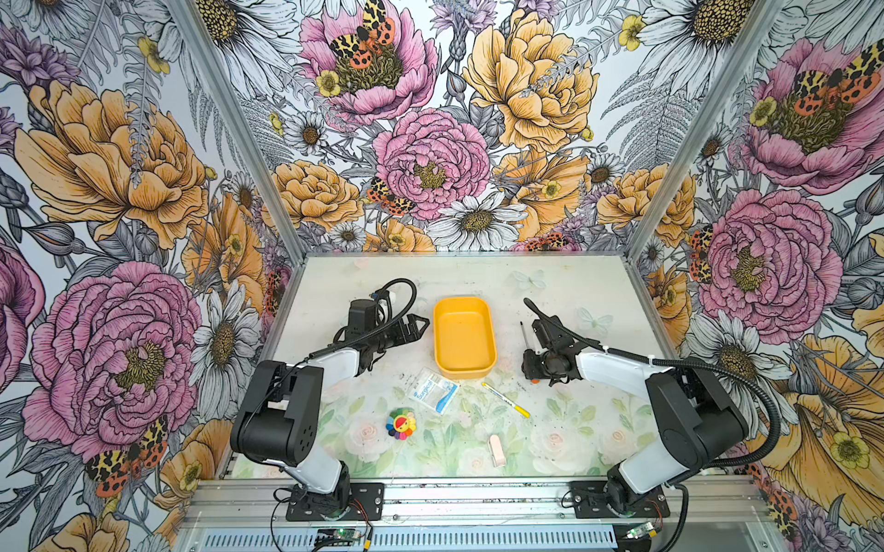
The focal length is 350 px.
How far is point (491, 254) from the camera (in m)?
1.283
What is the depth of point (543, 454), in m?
0.822
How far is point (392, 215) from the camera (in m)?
1.152
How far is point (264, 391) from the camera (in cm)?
48.4
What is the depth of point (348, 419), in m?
0.873
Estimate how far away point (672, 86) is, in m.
0.861
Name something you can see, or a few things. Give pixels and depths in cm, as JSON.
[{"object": "pink eraser block", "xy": [499, 456], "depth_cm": 79.1}, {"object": "colourful round toy", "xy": [401, 423], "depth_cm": 84.9}]
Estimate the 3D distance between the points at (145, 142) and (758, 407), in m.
1.359
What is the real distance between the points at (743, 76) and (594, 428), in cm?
89.4
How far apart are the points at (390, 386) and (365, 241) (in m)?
0.550
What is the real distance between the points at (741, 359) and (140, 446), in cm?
126.2
